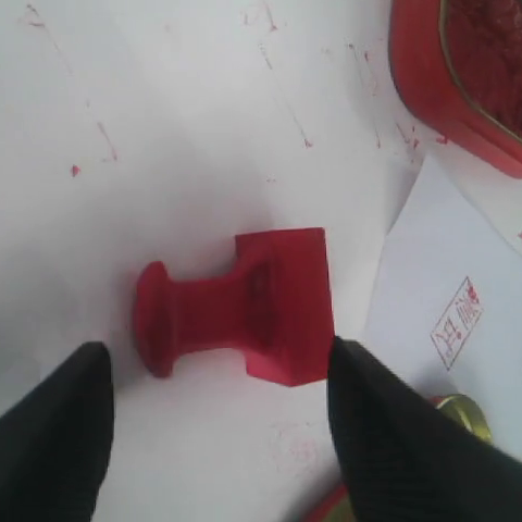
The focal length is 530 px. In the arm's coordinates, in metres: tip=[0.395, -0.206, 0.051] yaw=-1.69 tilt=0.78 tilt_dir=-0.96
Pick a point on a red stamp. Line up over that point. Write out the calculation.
Red stamp: pixel (241, 310)
Going straight down, the gripper lands at: (156, 368)
Gap right in the image ≈ 0.024 m
Gap up in the image ≈ 0.016 m
Image right, in the arm's axes = (cos(yaw), sin(yaw)) = (cos(-1.69), sin(-1.69)) = (-0.119, -0.993)
Image up, in the arm's axes = (-sin(yaw), cos(yaw)) = (0.993, -0.119)
Move = gap right × image right + gap up × image up = 0.024 × (-0.119, -0.993) + 0.016 × (0.993, -0.119) = (0.013, -0.026) m
Goal = tip + move = (0.395, -0.206) + (0.013, -0.026) = (0.408, -0.232) m
Length of the move = √(0.013² + (-0.026)²) = 0.029 m
Already lined up (within 0.02 m)? 0.029 ≥ 0.02, so no
